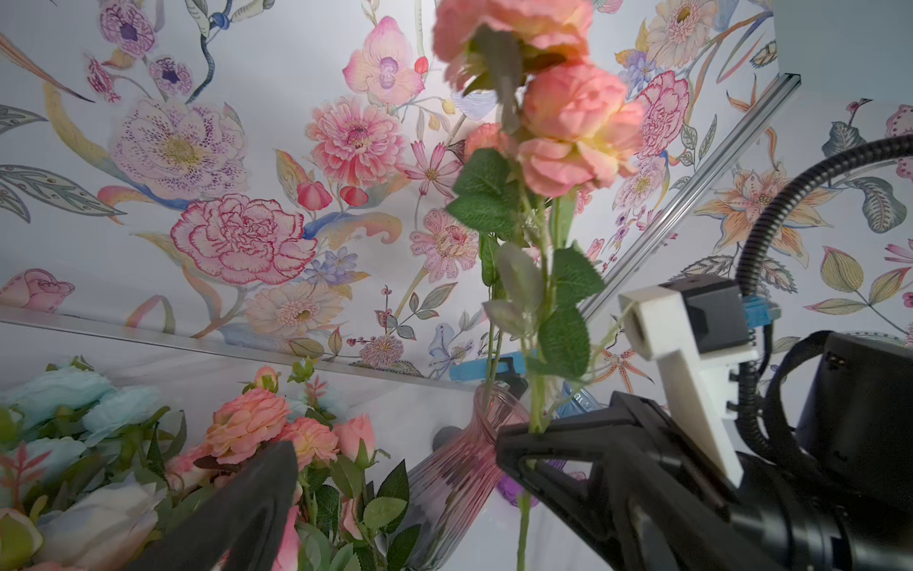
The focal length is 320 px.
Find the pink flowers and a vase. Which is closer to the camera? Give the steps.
Pink flowers: pixel (247, 425), depth ≈ 28.0 cm
Vase: pixel (459, 475), depth ≈ 36.1 cm
Depths: 28.0 < 36.1
Answer: pink flowers
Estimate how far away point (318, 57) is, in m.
0.355
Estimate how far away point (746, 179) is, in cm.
71.0
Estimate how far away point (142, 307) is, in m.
0.416
